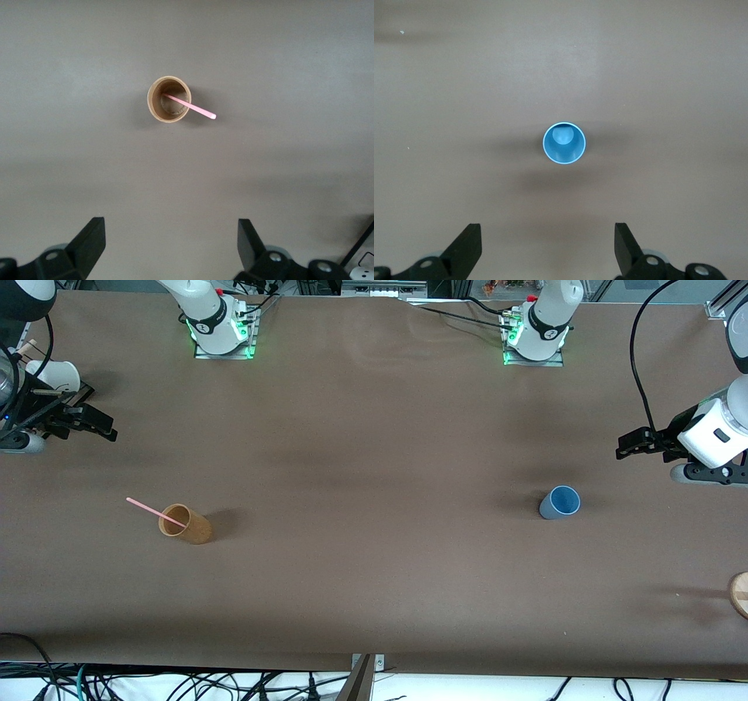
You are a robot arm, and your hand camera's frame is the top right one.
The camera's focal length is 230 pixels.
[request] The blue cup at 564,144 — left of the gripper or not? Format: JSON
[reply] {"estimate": false}
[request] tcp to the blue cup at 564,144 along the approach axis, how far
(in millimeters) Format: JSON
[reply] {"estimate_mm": 360}
